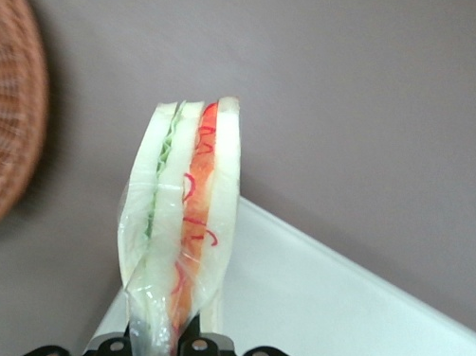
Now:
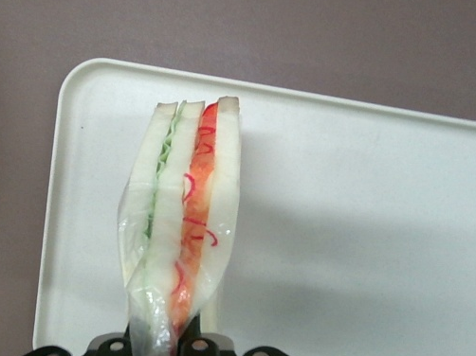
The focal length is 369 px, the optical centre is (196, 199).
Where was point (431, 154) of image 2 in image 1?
[416, 328]
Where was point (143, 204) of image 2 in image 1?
moved
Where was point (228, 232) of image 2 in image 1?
moved
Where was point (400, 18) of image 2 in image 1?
[433, 235]
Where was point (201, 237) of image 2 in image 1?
moved
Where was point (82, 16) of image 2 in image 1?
hidden
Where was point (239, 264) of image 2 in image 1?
out of view
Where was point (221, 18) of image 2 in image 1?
[317, 186]
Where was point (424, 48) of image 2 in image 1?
[440, 260]
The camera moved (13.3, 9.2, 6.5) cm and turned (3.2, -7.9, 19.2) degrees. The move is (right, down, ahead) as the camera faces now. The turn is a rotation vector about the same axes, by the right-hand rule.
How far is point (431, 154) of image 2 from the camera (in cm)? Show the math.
Match in image 1: (416, 328)
Lens distortion: small
Corrected for the turn = (416, 328) rotated by (-3.2, 7.9, -19.2) degrees = (535, 267)
Disparity in y = 267 - 154 = 113 px
Pixels from centre = 267 - 199 = 68 px
Depth = (focal length * move down - pixels from centre * move ahead) / disparity = (369 * 9.2 - 68 * 6.5) / 113 = (3394.8 - 442) / 113 = 2952.8 / 113 = 26.1 cm
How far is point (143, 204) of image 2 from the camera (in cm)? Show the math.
Match in image 1: it moved, so can't triangulate
Depth: about 16.1 cm
